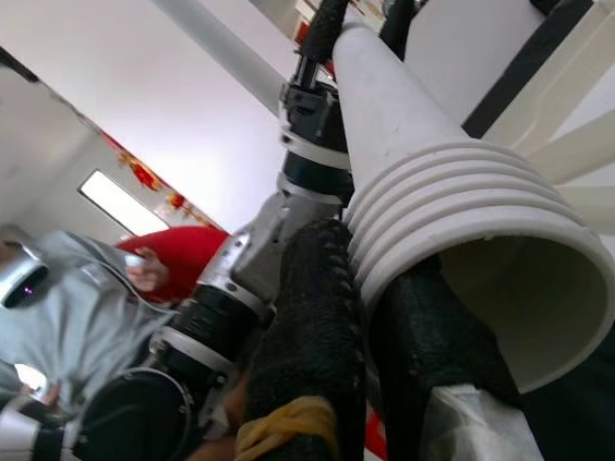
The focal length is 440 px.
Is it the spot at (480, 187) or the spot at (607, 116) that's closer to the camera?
the spot at (480, 187)
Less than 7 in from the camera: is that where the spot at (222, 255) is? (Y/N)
N
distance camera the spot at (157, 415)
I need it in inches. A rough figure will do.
About 11 in from the camera.
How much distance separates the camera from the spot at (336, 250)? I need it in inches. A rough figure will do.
About 3 in.
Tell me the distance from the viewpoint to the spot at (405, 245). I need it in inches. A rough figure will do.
Somewhere near 3 in.
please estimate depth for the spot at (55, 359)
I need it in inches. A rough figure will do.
Estimated at 38 in.
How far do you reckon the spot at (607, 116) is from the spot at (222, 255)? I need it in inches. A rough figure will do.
Best guess: 11 in.
